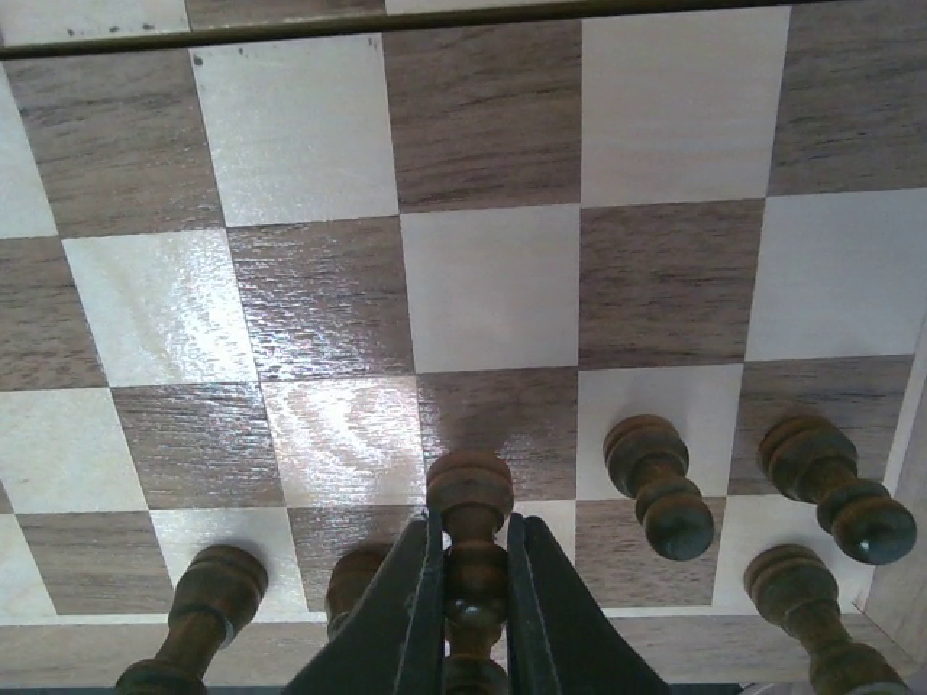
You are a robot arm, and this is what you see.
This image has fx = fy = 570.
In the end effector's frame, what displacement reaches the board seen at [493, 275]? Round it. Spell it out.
Zero centimetres right, four centimetres up, two centimetres forward
